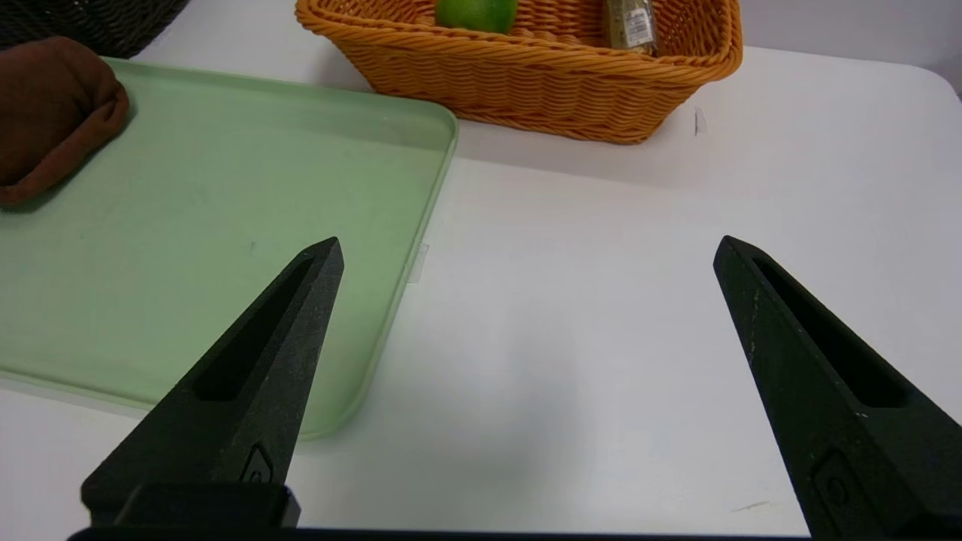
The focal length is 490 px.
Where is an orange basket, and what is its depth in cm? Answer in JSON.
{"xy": [536, 80], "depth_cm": 33.1}
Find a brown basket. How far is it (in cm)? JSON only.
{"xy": [115, 25], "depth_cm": 41.4}
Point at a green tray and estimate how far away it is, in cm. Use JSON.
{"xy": [255, 166], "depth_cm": 36.0}
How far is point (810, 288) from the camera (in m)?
0.306
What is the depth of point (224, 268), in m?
0.306
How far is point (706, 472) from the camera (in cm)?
23.9
